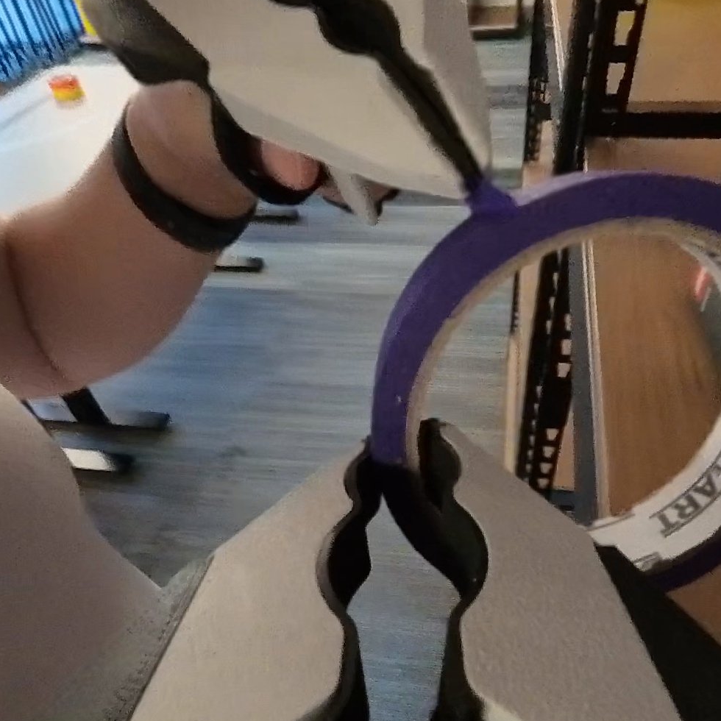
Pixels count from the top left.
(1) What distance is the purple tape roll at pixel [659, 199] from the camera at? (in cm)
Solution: I'd estimate 10.7 centimeters.
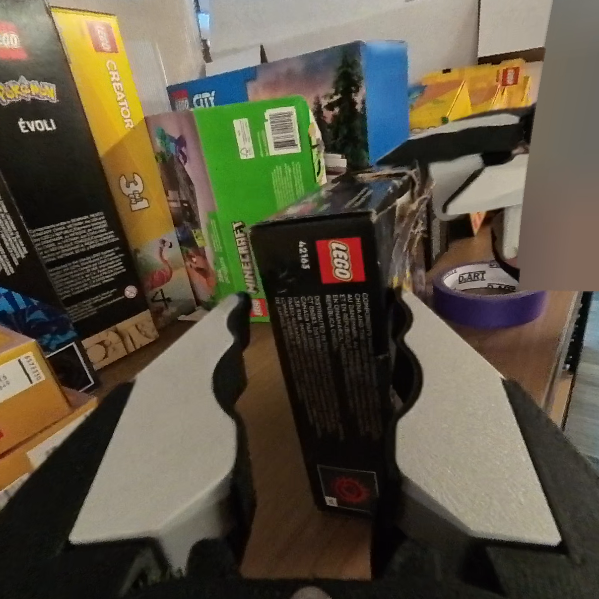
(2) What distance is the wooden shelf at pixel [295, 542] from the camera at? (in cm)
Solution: I'd estimate 18.1 centimeters.
